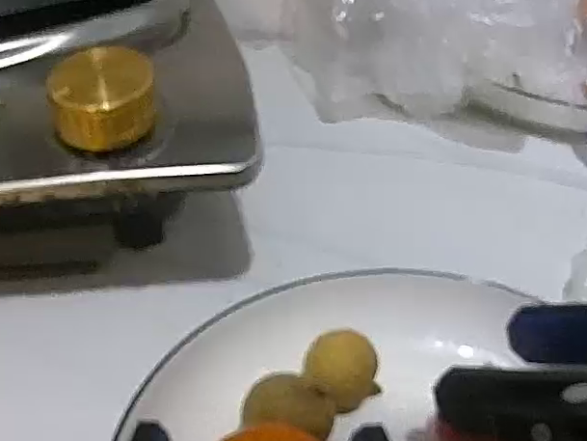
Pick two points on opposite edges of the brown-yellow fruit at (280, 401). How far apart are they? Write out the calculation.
Physical size ≈ 2.6 cm
Edge pixels: (247, 395), (336, 413)
Size in pixels = √((336 - 247)² + (413 - 395)²) = 91 px
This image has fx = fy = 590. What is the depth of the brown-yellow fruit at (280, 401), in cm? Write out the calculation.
Depth = focal length × physical size / size in pixels = 590 × 2.6 / 91 = 16.9 cm
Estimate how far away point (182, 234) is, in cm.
28.4
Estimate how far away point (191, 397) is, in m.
0.168
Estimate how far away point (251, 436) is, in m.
0.138
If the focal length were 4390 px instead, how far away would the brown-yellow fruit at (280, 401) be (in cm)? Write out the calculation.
Depth = focal length × physical size / size in pixels = 4390 × 2.6 / 91 = 125.4 cm
